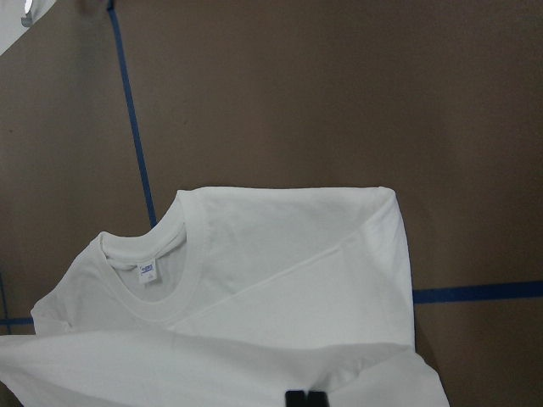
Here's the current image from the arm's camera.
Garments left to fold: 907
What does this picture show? A white T-shirt lies partly folded on a brown surface marked with blue lines, with a dark gripper tip at the bottom edge.
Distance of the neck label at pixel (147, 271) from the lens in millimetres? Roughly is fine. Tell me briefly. Looks like 428 mm.
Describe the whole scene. A white shirt with a small tag inside its collar is spread on a brown surface, with part of its fabric folded over. Blue straight lines run across the surface, and a pale area with a small metallic-looking object is in the top left corner. Something black, likely the tip of the gripper, shows at the bottom edge.
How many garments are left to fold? 907 garments
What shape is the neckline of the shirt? The neckline is round.
